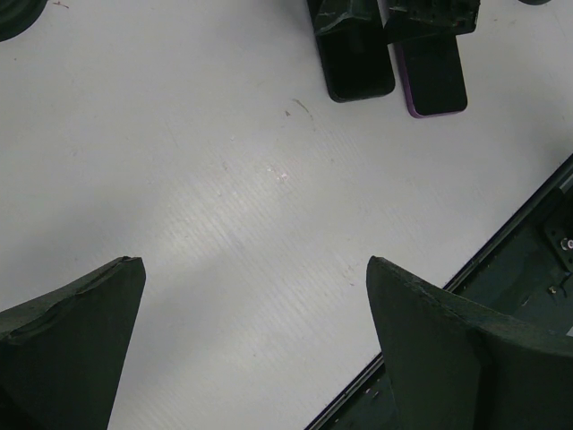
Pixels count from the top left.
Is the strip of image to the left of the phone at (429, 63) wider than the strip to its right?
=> yes
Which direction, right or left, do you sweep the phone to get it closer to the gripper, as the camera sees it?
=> left
